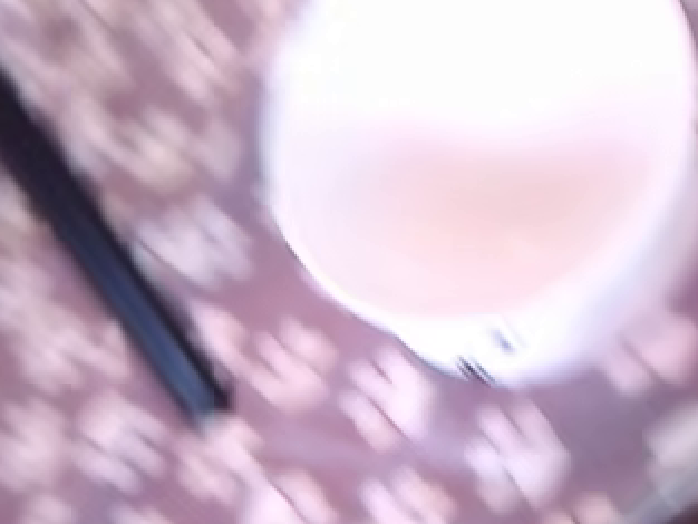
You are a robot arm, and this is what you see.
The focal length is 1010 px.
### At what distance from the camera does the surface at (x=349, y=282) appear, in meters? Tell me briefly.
From the viewpoint of this photo, the surface at (x=349, y=282) is 0.306 meters away.

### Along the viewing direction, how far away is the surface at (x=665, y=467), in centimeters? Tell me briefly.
The depth of the surface at (x=665, y=467) is 29.6 centimeters.

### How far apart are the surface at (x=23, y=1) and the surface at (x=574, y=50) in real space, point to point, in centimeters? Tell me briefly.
As the crow flies, the surface at (x=23, y=1) to the surface at (x=574, y=50) is 33.9 centimeters.

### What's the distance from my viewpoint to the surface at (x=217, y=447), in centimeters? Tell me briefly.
The range from the camera to the surface at (x=217, y=447) is 36.7 centimeters.

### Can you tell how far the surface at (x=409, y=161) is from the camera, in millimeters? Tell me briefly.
The surface at (x=409, y=161) lies at roughly 334 millimeters from the camera.

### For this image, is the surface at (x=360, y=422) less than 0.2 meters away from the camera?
No

